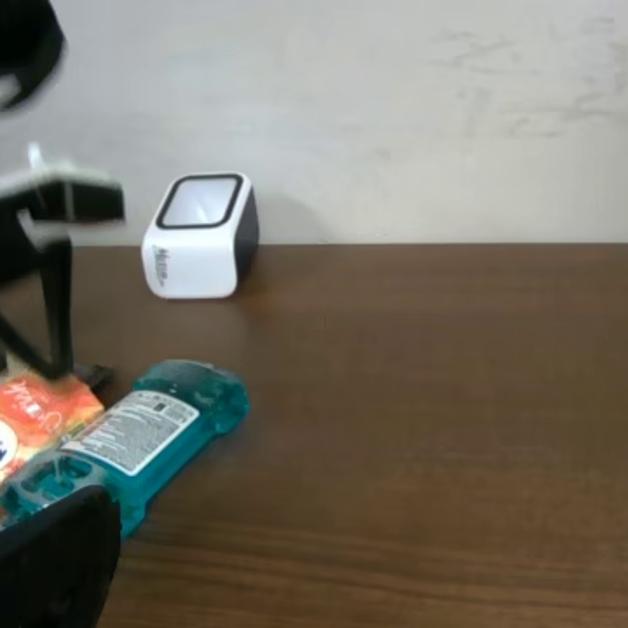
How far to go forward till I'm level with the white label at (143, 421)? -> 0.203 m or so.
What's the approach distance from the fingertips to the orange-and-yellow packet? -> 0.200 m forward.
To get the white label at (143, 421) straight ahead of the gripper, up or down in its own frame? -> Shift down.
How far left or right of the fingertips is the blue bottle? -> That's 0.124 m left.
